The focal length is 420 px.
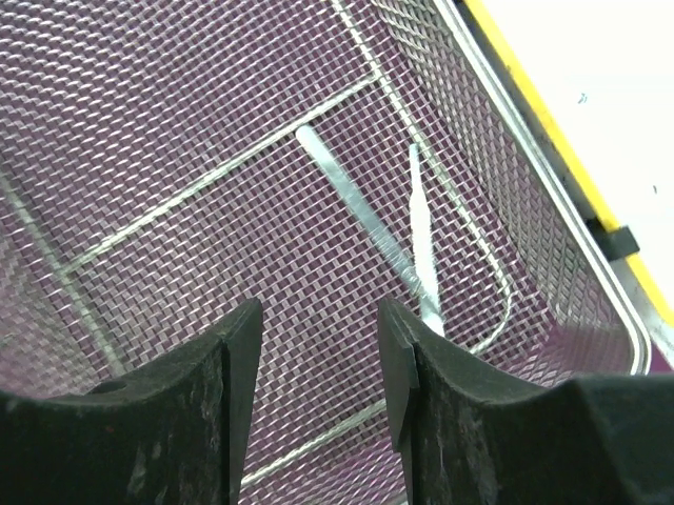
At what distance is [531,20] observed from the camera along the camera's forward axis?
180 millimetres

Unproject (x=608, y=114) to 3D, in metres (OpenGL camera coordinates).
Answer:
(0.117, 0.061, -0.178)

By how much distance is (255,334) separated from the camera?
5.20 inches

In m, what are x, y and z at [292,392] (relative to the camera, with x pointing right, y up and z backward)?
(-0.026, -0.077, -0.231)

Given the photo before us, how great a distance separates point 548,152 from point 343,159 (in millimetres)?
102

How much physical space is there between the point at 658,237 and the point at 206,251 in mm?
222

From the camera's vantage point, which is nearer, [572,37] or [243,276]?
[572,37]

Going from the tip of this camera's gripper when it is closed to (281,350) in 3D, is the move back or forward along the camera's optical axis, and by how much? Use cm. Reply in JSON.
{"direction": "forward", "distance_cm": 8.2}

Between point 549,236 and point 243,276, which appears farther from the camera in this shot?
point 243,276

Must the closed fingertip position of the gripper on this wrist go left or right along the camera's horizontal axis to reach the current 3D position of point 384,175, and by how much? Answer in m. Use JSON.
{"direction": "right", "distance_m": 0.031}

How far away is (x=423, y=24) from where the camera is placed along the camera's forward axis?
195mm

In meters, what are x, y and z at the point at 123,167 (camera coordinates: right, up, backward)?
(-0.120, 0.048, -0.229)

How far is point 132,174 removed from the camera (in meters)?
0.230

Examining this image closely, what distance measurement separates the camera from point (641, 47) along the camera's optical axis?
165mm

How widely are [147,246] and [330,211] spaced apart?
10.4 centimetres

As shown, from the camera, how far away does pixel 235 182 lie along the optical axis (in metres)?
0.227

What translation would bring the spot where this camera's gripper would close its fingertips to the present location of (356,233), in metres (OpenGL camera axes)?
(0.016, 0.030, -0.075)

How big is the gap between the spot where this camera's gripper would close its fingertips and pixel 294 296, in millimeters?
82

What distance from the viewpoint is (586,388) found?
34 millimetres

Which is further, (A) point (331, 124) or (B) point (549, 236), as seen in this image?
(A) point (331, 124)

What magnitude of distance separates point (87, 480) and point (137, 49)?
23.8 cm

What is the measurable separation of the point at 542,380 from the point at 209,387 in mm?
171

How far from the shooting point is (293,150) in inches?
8.79

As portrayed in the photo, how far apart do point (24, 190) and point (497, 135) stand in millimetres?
253

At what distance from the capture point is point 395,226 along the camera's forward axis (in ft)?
0.740
